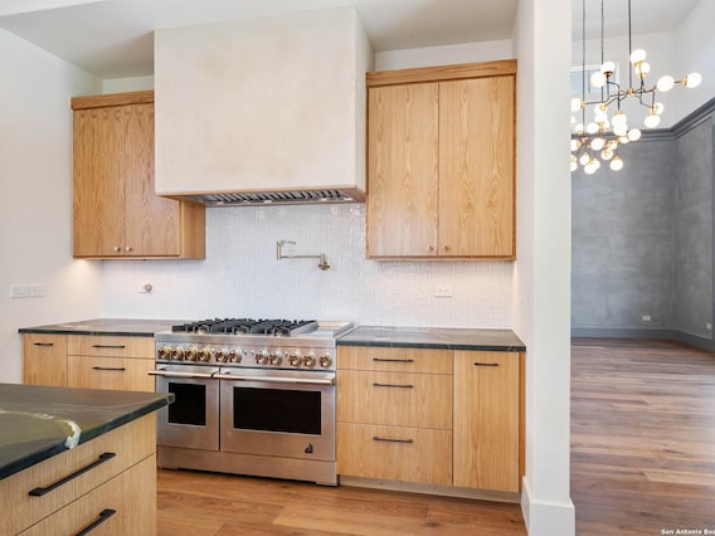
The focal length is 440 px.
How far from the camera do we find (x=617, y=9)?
6.28 metres

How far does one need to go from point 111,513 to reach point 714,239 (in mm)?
8218

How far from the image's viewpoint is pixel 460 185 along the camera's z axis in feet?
9.20

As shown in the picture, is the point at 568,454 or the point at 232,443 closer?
the point at 568,454

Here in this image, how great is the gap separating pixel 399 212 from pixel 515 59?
3.87 ft

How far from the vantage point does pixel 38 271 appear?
3.23m

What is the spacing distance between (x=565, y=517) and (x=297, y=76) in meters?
2.84

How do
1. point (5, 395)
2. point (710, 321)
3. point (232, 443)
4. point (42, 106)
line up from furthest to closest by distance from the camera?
point (710, 321) > point (42, 106) > point (232, 443) > point (5, 395)

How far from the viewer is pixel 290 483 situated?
271 cm

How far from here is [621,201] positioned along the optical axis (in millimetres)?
7943

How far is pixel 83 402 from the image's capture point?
4.32ft

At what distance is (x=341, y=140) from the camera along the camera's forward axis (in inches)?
107

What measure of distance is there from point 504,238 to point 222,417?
81.9 inches

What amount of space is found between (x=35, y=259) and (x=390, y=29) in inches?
117

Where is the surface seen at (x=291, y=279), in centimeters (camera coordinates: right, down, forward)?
(-50, 9, 337)

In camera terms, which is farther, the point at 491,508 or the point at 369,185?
the point at 369,185

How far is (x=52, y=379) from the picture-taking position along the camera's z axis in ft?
10.1

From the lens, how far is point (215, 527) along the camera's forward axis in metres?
2.28

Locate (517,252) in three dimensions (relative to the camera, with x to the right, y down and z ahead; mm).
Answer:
(981, -96, 2682)

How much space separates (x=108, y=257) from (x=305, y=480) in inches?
87.4

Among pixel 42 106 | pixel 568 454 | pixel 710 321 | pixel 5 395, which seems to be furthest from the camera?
pixel 710 321

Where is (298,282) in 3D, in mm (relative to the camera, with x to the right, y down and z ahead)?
(-441, 109, 3353)

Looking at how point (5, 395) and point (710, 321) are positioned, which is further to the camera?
point (710, 321)
